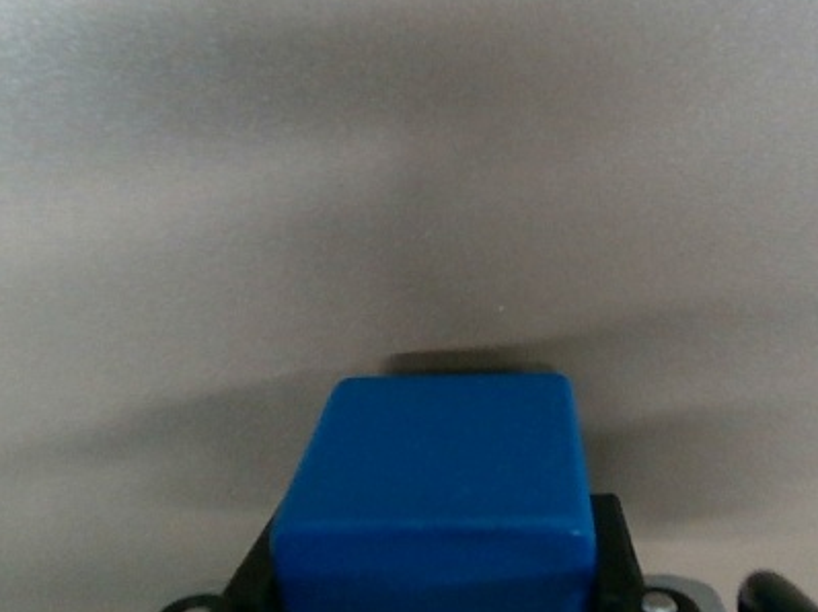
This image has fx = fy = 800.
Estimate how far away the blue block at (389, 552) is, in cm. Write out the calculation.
Physical span ≈ 4.8 cm
Opposite edges: (274, 552), (595, 552)
Span in the image = 595 − 274 = 321 px
Distance from the camera = focal length × physical span ÷ span in the image = 800 × 4.8 ÷ 321 = 12.0 cm
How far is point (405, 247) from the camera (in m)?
0.160
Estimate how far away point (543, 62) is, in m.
0.145
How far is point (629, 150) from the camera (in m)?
0.150
